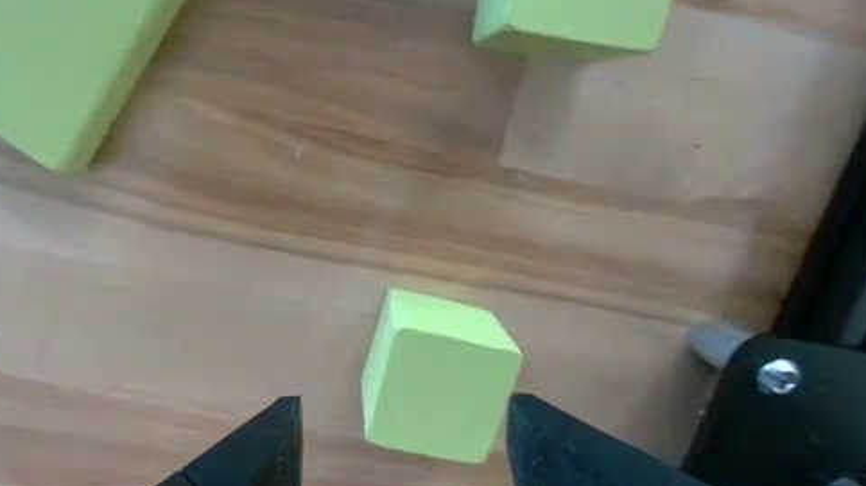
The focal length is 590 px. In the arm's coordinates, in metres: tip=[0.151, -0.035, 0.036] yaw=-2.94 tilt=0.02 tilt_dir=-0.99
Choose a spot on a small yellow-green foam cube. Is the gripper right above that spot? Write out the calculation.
Small yellow-green foam cube: at (438, 375)
Where the gripper would land: (403, 368)
Error right in the picture: about 0.008 m
Error up in the picture: about -0.002 m
Picture right, in the arm's axes = (cos(yaw), sin(yaw)) = (cos(-2.94), sin(-2.94)) = (-0.980, -0.200)
Picture up, in the arm's axes = (-sin(yaw), cos(yaw)) = (0.200, -0.980)
Move = error right * picture right + error up * picture up = 0.008 * (-0.980, -0.200) + (-0.002) * (0.200, -0.980) = (-0.008, 0.000) m
New position = tip + move = (0.151, -0.035) + (-0.008, 0.000) = (0.143, -0.035) m
Distance to move = sqrt((-0.008)^2 + 0.000^2) = 0.008 m
Lined up (within 0.02 m)? 0.008 < 0.02, so yes
